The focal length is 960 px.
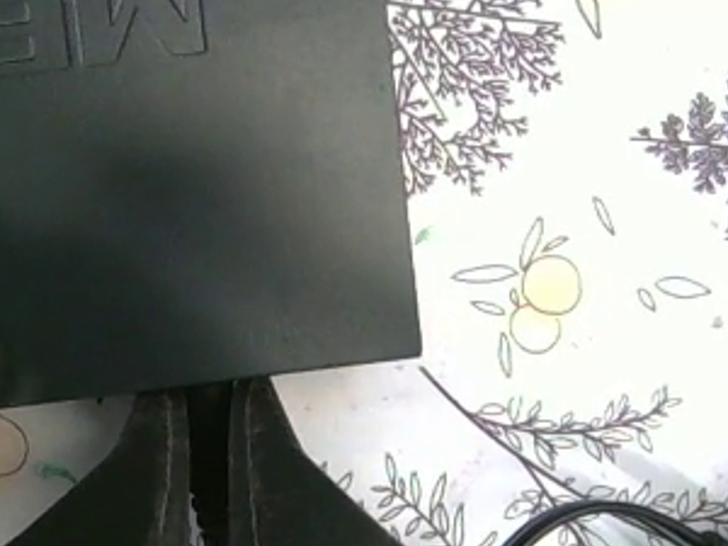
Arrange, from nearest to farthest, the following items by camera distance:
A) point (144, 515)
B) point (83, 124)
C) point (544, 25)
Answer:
1. point (144, 515)
2. point (83, 124)
3. point (544, 25)

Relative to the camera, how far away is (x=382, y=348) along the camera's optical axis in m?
0.131

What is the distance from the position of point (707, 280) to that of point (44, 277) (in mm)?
107

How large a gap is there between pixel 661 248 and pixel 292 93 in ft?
0.235

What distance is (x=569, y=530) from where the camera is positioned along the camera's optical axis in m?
0.165

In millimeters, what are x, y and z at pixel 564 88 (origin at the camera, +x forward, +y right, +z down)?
(158, 31, -29)

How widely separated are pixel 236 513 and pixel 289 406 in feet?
0.205

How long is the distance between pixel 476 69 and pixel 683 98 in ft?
0.112

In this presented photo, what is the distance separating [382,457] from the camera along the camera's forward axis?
0.157 m

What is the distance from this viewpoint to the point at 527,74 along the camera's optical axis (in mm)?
157

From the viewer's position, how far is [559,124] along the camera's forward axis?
0.159 meters

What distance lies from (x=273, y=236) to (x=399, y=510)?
57mm

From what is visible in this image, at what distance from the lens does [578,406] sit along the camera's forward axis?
163 mm

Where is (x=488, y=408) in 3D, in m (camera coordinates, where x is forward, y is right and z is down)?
(0.160, 0.020, 0.022)

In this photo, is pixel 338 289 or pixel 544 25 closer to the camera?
pixel 338 289

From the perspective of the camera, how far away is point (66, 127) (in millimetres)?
120

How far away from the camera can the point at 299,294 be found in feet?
0.420

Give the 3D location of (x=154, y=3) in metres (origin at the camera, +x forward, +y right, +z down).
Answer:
(0.121, -0.027, -0.035)

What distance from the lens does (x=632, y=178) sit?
6.37 inches

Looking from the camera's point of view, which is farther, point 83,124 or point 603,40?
point 603,40

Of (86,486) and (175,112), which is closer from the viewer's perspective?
(86,486)

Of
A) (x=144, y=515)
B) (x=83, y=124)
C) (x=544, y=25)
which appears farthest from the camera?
(x=544, y=25)
